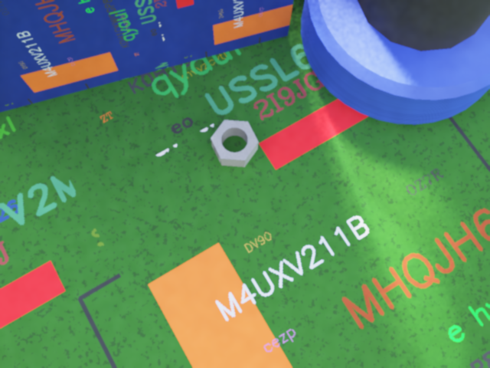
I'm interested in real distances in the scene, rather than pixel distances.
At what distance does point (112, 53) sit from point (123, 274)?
0.329ft

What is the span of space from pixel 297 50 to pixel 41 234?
15.3 cm

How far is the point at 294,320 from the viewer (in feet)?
0.751

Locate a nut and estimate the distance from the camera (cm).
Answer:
(234,130), 24.7 cm

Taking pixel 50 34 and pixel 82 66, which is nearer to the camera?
pixel 50 34

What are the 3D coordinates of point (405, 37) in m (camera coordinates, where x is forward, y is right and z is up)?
(0.223, 0.069, 0.062)

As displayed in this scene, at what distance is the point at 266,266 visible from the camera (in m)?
0.235

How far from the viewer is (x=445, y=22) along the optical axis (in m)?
0.207

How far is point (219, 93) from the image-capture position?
259mm

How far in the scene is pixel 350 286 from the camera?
0.765ft

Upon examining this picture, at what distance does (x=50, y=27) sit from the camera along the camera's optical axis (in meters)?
0.207

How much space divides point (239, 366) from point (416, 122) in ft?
0.456

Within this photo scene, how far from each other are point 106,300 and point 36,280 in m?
0.033

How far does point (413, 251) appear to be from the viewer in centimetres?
23.8

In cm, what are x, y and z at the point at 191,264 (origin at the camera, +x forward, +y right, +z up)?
(23.5, -2.4, -3.6)

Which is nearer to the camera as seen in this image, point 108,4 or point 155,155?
point 108,4

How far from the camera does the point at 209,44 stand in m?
0.253

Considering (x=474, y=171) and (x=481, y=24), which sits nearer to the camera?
(x=481, y=24)
